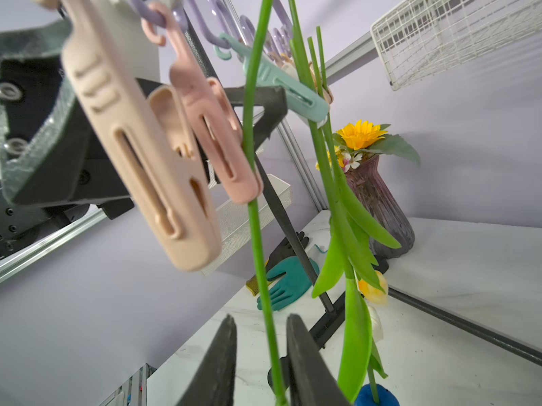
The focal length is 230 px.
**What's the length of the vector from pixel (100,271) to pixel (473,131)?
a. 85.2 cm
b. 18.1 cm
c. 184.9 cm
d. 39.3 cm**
a. 85.2 cm

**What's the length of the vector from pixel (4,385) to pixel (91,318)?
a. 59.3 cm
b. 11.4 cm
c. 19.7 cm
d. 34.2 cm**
c. 19.7 cm

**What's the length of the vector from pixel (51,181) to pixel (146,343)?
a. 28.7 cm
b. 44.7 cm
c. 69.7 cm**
c. 69.7 cm

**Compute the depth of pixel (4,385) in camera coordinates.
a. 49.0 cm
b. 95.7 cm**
a. 49.0 cm

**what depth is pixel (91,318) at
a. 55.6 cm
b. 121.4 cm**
a. 55.6 cm

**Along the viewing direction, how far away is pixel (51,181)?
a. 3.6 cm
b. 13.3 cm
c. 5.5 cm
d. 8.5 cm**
d. 8.5 cm

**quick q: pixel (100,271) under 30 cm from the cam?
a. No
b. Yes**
a. No

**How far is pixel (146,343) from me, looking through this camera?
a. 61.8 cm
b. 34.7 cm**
a. 61.8 cm

